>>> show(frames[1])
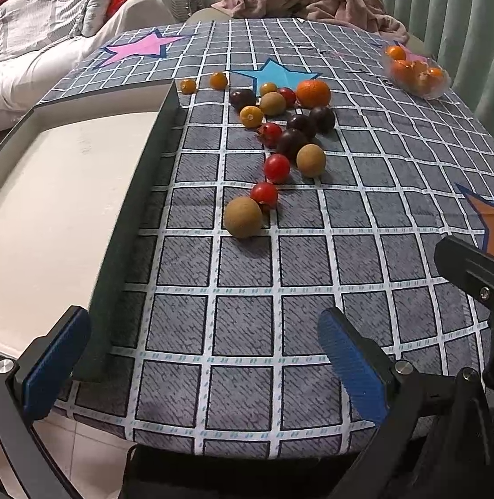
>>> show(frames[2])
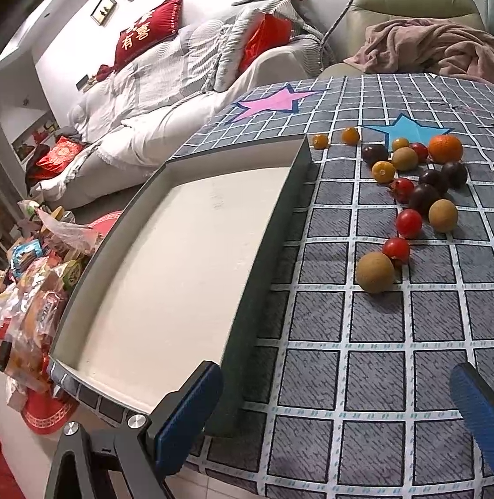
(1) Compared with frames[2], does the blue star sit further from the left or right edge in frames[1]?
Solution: right
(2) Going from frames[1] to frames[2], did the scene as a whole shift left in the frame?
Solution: no
